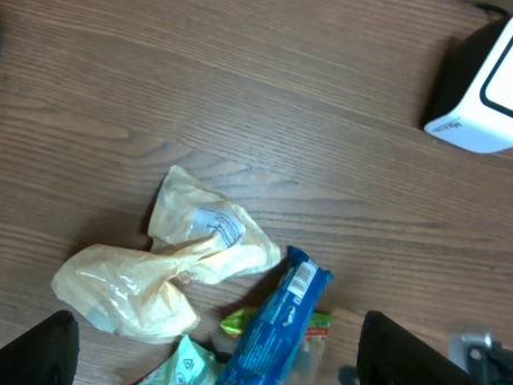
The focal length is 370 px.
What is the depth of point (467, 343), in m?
0.238
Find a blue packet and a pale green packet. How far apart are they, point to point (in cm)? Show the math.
Blue packet: pixel (255, 372), depth ≈ 33.3 cm
Pale green packet: pixel (180, 383), depth ≈ 34.6 cm
Gap across the image ≈ 7.1 cm
Depth gap = 34.6 - 33.3 = 1.3 cm
Straight-line distance = √(gap across the image² + depth gap²) = √(7.1² + 1.3²) = 7.2 cm
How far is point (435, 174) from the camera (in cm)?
42.5
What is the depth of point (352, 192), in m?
0.411
